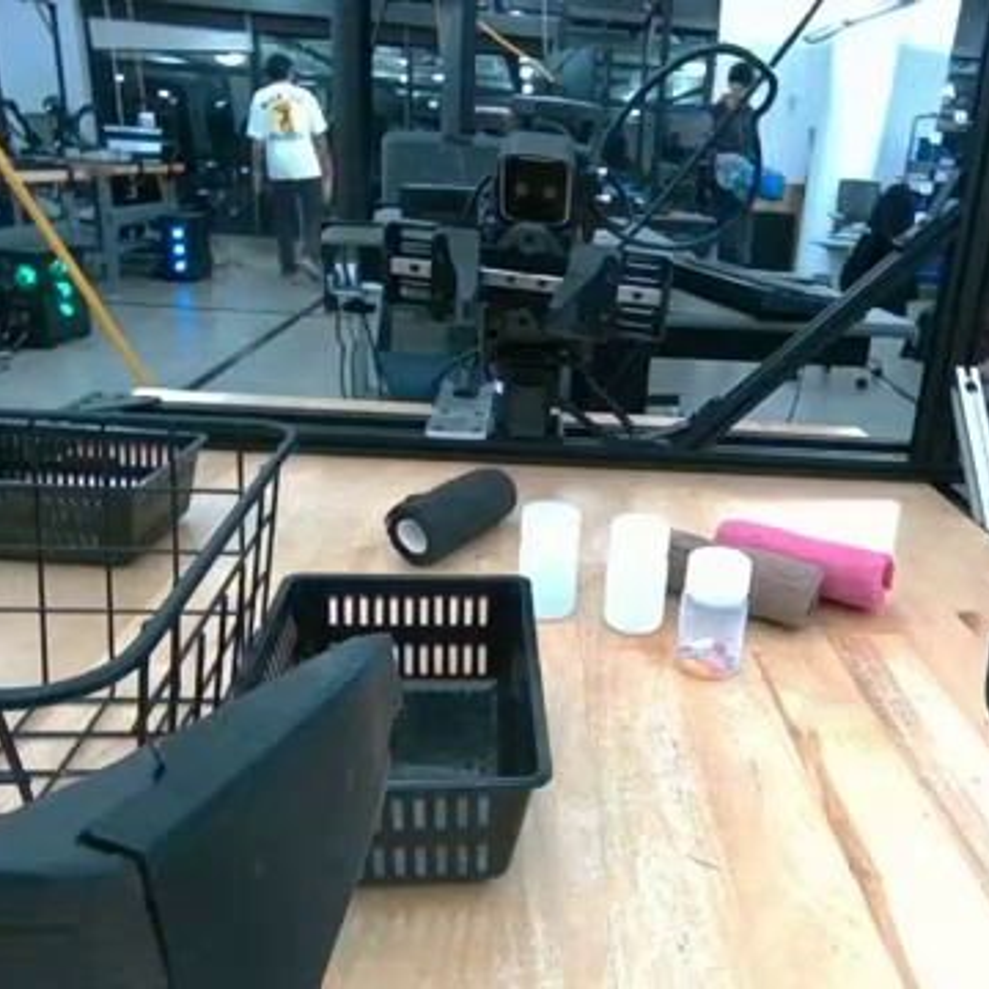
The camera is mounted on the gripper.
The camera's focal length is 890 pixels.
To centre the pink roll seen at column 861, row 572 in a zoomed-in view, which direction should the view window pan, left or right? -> right
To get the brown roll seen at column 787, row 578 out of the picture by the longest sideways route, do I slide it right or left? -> left
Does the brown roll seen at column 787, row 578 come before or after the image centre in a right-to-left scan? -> before
